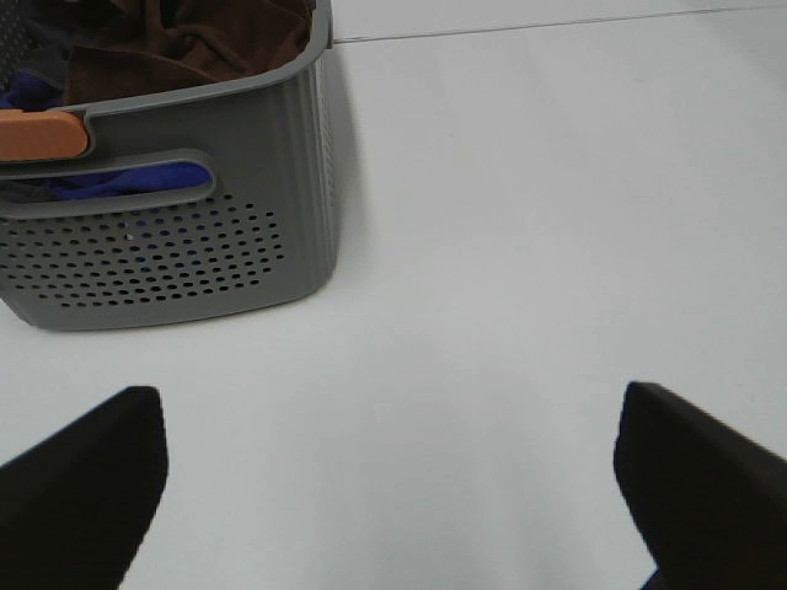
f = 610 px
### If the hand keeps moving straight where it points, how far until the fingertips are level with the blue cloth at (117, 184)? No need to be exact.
0.23 m.

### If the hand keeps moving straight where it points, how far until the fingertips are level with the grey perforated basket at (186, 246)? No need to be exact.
0.25 m.

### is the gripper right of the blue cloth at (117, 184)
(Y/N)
Y.

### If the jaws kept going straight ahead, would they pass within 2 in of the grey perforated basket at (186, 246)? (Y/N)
N.

